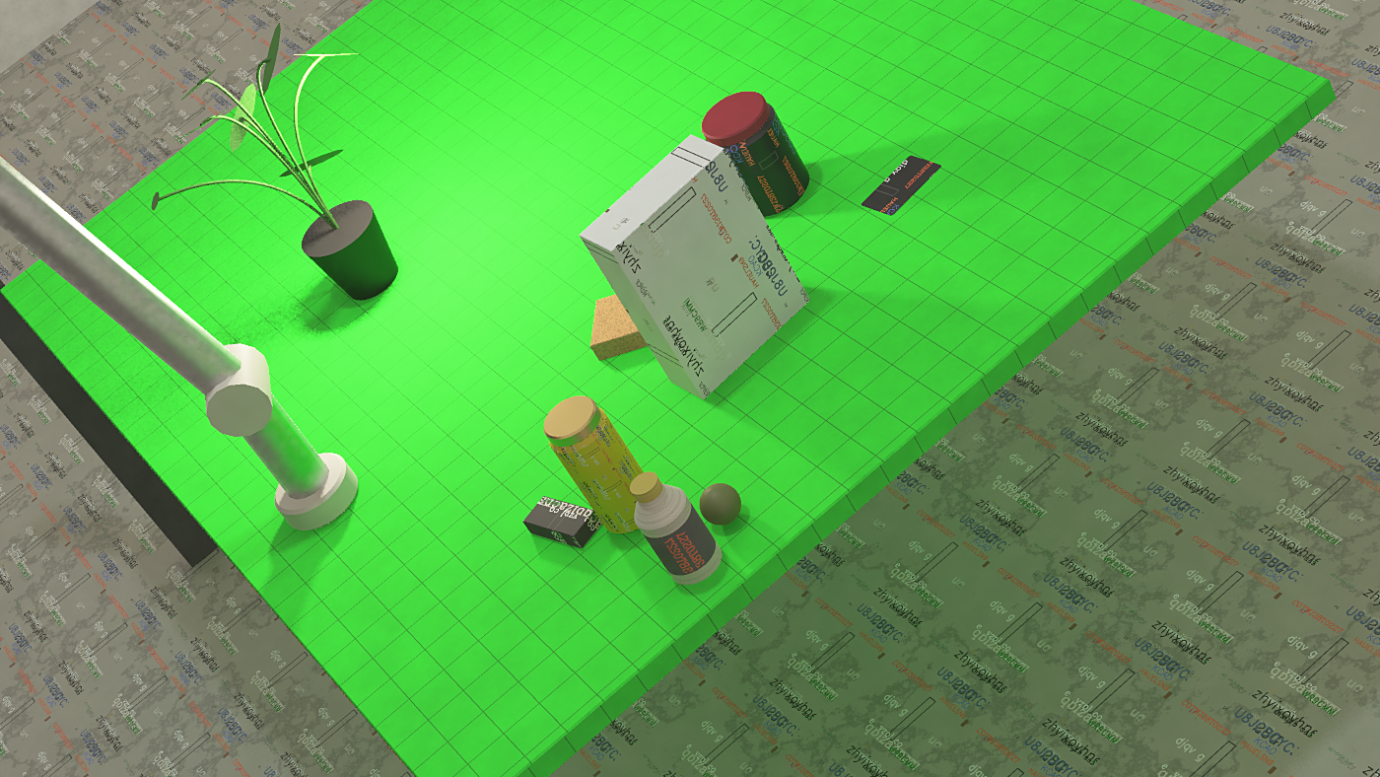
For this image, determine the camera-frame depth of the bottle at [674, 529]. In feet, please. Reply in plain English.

Close to 8.4 ft.

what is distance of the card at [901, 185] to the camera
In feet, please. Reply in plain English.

Around 9.6 ft.

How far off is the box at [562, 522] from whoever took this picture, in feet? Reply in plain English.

Looks like 8.9 ft.

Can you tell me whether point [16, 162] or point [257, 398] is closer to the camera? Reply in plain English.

I'd say point [257, 398].

